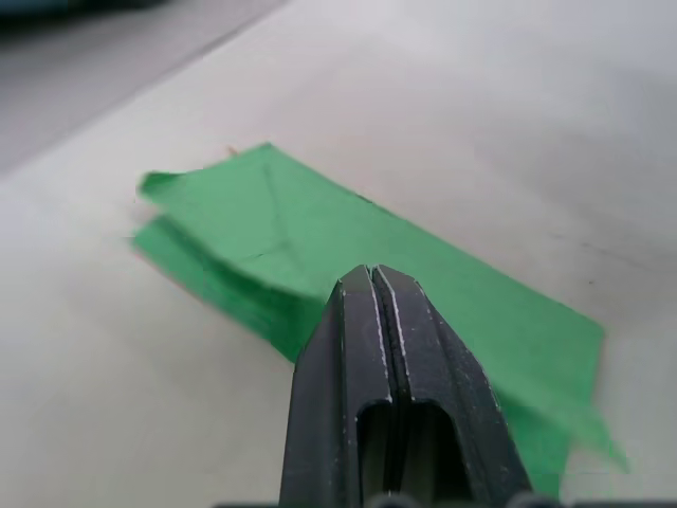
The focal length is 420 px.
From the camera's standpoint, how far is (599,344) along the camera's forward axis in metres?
0.130

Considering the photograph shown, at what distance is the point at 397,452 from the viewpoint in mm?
61

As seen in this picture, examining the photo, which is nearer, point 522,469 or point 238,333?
point 522,469

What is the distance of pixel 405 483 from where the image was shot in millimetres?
61

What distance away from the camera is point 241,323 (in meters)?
0.116

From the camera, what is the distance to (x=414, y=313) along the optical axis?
70 millimetres

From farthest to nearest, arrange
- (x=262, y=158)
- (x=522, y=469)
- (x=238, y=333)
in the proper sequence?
(x=262, y=158) > (x=238, y=333) > (x=522, y=469)

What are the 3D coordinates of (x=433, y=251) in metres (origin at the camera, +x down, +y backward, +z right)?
(-0.001, -0.149, 0.034)

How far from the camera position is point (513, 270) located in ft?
0.468

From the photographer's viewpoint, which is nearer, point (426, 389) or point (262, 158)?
point (426, 389)

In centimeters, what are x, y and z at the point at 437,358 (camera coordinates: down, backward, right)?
(1.6, -6.4, 1.5)

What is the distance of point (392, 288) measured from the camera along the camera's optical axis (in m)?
0.075

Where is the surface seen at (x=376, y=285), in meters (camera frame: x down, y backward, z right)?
(0.006, -0.079, 0.007)

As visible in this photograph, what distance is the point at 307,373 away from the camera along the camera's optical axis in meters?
0.064

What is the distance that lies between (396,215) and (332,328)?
87 millimetres

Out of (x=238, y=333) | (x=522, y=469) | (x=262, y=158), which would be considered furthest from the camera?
(x=262, y=158)

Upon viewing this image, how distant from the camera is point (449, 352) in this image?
66mm

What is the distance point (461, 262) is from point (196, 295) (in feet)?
0.293

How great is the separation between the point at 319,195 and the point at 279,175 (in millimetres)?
17

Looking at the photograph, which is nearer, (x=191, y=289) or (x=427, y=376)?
(x=427, y=376)

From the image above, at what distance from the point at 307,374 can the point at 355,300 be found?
1.6 centimetres
